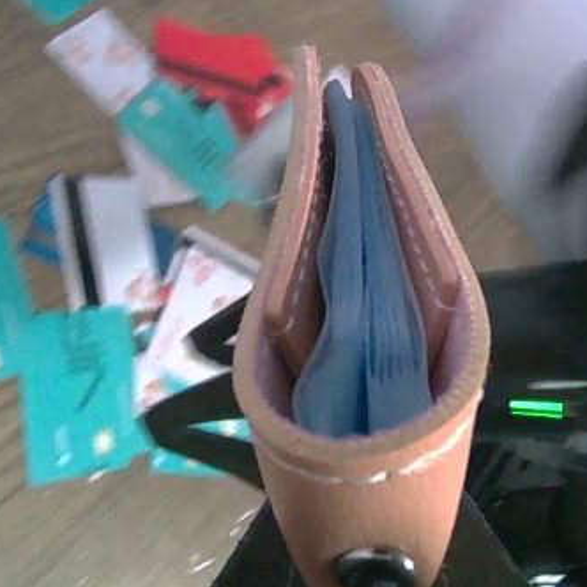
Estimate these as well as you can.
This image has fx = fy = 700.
After rotating the image a quarter turn to the left, would the teal plastic credit card at (190, 138) sit below or above the blue card at (83, 432)? above
Suppose the image were accidentally flipped left-to-right. On which side of centre would the teal plastic credit card at (190, 138) then be, right or left? right
If you cut the picture in two and binned the half without the blue card at (83, 432), which half, right or left, did you bin? right
